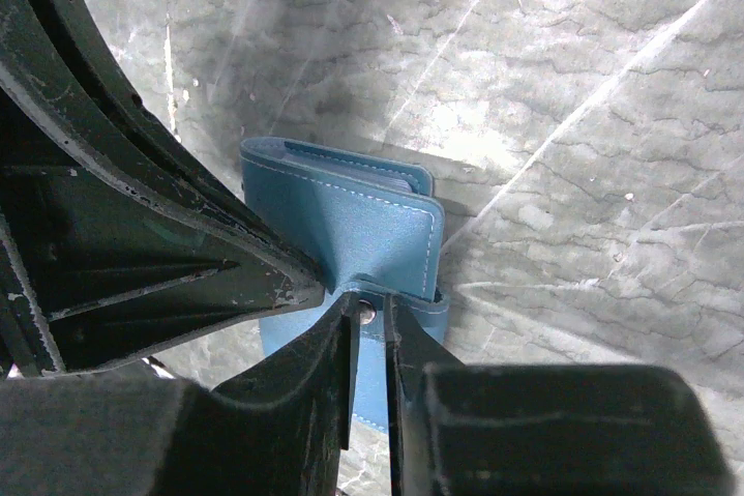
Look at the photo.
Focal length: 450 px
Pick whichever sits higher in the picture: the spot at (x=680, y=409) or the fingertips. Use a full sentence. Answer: The fingertips are higher in the picture.
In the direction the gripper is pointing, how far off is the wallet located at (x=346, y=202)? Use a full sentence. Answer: The forward offset of the wallet located at (x=346, y=202) from the gripper's fingertips along the tool axis is 0.02 metres.
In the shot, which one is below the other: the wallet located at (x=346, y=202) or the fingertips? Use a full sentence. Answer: In the shot, the fingertips are below the wallet located at (x=346, y=202).
